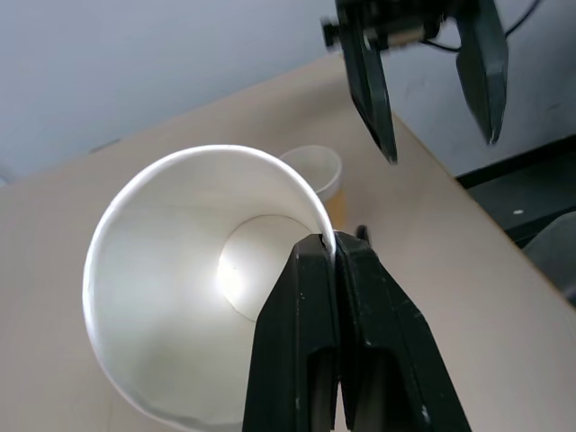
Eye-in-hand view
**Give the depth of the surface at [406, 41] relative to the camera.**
Roughly 17.8 centimeters

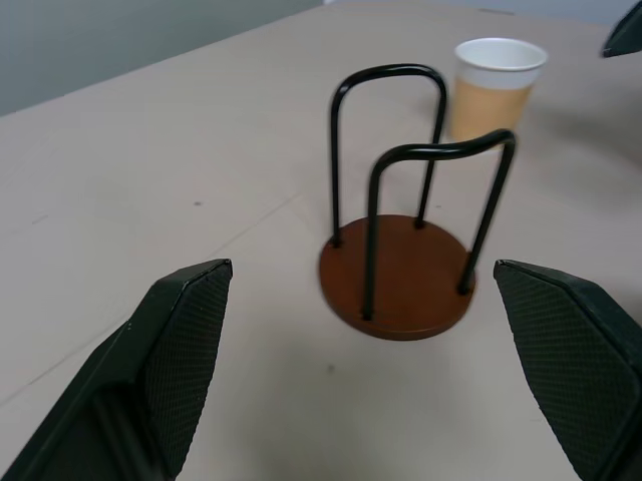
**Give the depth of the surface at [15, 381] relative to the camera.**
Roughly 23.3 centimeters

